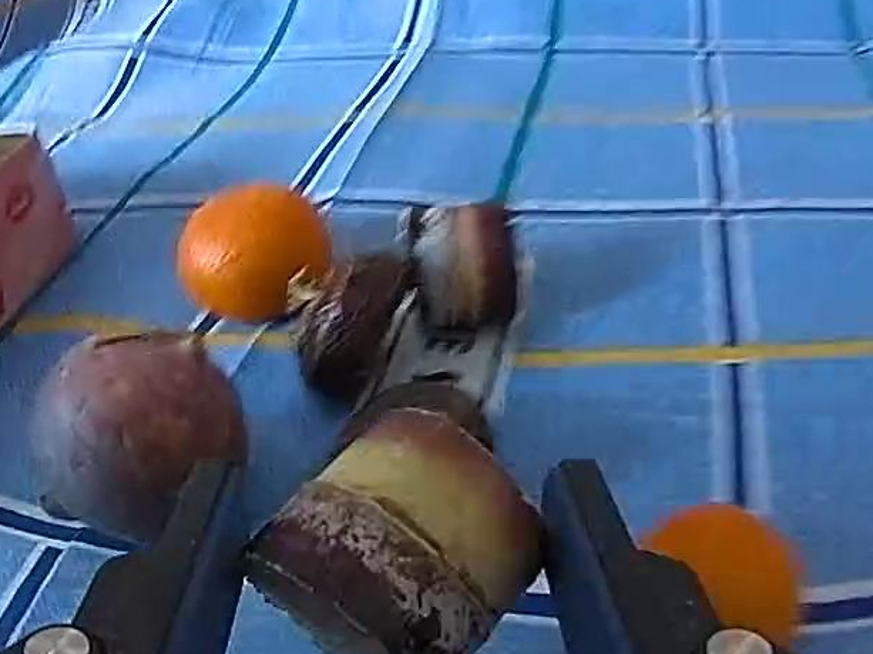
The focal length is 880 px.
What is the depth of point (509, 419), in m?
0.211
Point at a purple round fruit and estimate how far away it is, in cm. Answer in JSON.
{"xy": [140, 436], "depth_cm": 16.9}
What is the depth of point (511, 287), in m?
0.233
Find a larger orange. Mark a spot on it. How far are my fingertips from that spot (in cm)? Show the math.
Where the fingertips would meet: at (396, 495), depth ≈ 12.9 cm
Larger orange: at (254, 251), depth ≈ 25.1 cm
Forward = object depth - fingertip depth = 25.1 - 12.9 = 12.2 cm
Right of the fingertips ≈ -4.0 cm
Down from the fingertips ≈ -3.7 cm
Distance = √(forward² + right² + down²) = √(12.2² + (-4.0)² + (-3.7)²) = 13.4 cm
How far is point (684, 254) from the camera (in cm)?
25.8
